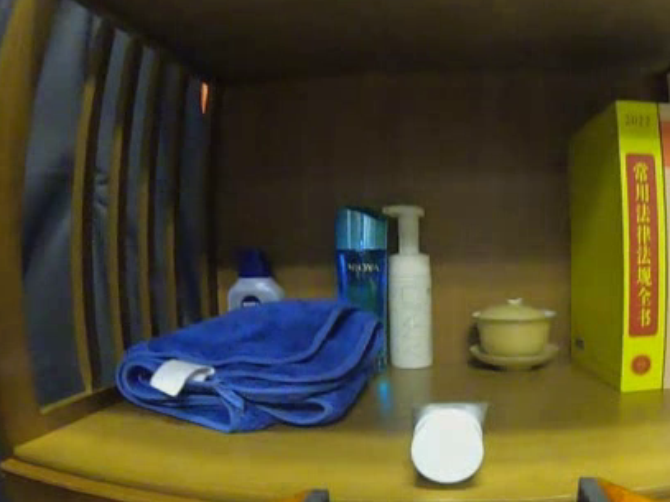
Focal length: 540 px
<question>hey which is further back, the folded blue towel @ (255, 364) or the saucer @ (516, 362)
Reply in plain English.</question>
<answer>The farther one is the saucer.</answer>
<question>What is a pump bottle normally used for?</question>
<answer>It is used to dispense liquid or foam, such as soap or cleanser.</answer>
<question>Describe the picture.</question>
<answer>A wooden shelf holds a folded blue cloth, several bottles, a lidded cup on a saucer, a thick yellow book and a white round object near the front.</answer>
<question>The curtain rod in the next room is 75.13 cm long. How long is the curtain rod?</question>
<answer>The curtain rod is 75.13 cm long.</answer>
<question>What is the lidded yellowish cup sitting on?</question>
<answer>A matching saucer</answer>
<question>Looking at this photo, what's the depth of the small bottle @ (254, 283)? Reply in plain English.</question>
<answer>Roughly 0.653 m from the viewpoint.</answer>
